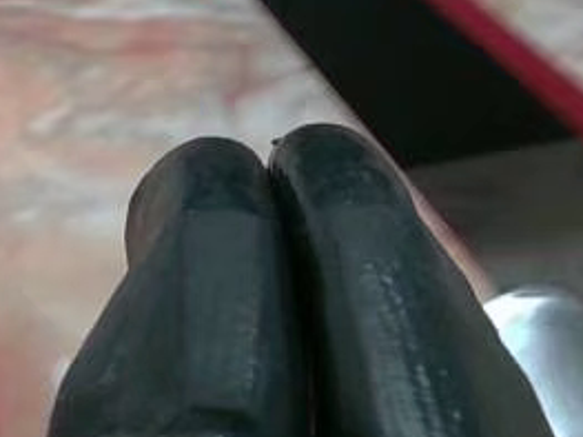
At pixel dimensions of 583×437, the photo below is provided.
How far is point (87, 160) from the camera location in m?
0.332

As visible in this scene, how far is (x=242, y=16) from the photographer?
449mm

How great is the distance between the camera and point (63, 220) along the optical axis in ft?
0.977

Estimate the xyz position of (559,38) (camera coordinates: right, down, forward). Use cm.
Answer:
(11.2, -7.6, 38.9)

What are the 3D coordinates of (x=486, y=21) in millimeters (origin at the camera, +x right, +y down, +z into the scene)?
(88, -90, 418)

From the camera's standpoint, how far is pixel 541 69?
0.380 meters

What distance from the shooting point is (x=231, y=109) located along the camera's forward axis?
36.5cm

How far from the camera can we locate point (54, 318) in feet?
0.837

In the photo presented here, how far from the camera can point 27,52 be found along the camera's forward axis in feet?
1.372

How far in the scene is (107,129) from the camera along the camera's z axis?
352 mm

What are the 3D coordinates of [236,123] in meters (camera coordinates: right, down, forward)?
(-0.023, -0.037, 0.356)

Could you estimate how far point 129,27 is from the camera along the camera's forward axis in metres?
0.441
